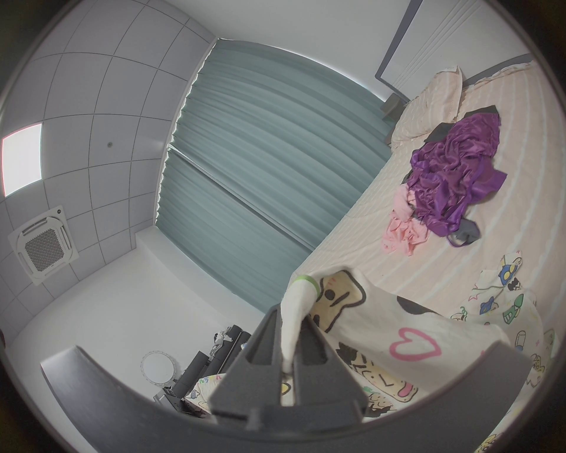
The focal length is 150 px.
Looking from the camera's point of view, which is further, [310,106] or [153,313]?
[153,313]

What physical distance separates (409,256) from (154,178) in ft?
10.031

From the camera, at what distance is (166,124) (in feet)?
5.144

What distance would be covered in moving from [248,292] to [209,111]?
2.696 metres

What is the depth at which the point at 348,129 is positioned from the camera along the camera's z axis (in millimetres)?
1266

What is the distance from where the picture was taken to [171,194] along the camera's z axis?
6.978 feet

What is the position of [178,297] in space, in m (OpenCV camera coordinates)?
(-1.767, 1.198, 2.143)

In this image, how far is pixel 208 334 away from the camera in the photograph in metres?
1.971

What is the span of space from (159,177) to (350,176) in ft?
9.244

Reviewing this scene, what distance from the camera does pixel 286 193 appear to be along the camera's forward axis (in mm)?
1643

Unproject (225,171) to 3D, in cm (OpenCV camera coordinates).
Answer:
(-69.4, -66.5, 173.2)

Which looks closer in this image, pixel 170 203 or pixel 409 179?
pixel 409 179

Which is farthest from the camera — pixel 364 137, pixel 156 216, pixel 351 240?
pixel 156 216

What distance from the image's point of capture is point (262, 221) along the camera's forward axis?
1.838 m

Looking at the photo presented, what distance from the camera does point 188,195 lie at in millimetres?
2020

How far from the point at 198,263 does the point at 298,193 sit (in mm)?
2112

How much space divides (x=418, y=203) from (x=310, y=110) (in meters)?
1.425

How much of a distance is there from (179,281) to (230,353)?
1.362 m

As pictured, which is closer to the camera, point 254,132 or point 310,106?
point 310,106

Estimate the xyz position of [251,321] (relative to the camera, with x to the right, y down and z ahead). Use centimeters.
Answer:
(-50.7, 155.8, 224.3)

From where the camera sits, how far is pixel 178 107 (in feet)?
5.005

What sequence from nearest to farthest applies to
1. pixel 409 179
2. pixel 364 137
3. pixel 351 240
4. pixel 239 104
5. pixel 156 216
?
pixel 409 179, pixel 351 240, pixel 364 137, pixel 239 104, pixel 156 216

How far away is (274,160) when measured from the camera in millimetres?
1555
